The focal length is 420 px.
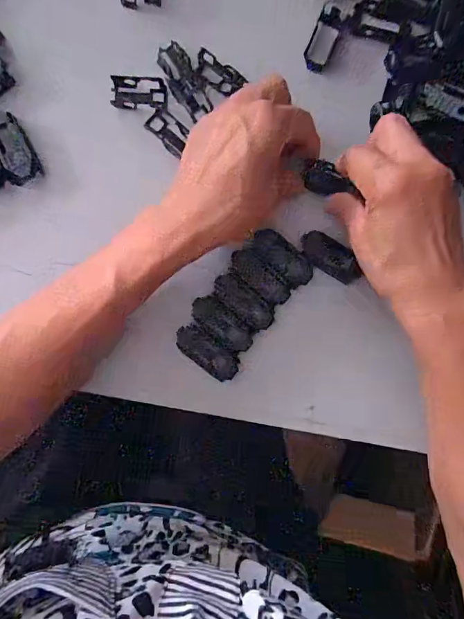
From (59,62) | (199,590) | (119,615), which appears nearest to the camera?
(119,615)

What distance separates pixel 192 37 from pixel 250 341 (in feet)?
0.78

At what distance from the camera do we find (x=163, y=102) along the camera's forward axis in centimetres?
31.3

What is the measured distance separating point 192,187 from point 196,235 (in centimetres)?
3.1

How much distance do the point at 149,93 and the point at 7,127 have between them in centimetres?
10.3

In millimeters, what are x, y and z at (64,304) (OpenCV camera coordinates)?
(-96, -3, 243)

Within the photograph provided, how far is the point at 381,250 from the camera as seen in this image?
0.26 m

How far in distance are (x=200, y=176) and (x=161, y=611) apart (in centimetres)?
24.2

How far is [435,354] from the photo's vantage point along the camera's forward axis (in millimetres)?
270

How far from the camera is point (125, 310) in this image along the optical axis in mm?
257

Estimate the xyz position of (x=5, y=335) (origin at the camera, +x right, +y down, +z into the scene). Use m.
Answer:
(-0.128, 0.015, 0.239)

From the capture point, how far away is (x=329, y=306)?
1.125ft

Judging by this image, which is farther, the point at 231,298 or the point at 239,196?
the point at 231,298

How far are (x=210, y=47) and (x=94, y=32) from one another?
0.09m

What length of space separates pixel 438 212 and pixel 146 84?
224mm

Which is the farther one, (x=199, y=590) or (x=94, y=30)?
(x=94, y=30)

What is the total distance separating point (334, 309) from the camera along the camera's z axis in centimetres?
34.3

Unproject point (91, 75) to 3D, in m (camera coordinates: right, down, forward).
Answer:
(-0.103, -0.170, 0.306)

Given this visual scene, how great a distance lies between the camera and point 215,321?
0.998 ft

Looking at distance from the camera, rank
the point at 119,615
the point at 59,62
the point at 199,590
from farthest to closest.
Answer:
1. the point at 59,62
2. the point at 199,590
3. the point at 119,615

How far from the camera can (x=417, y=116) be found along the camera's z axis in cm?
31.2

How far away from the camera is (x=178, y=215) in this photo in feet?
0.84

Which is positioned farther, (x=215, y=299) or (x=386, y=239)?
(x=215, y=299)
